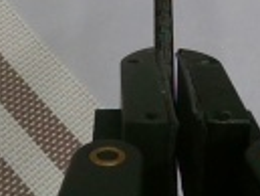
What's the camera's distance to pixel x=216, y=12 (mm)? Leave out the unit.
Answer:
176
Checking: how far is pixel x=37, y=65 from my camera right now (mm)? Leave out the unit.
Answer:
157
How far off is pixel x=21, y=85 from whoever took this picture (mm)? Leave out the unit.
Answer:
154
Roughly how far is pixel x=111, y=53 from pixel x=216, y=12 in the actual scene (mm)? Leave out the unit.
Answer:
47
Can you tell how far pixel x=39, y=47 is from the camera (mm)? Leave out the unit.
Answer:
160
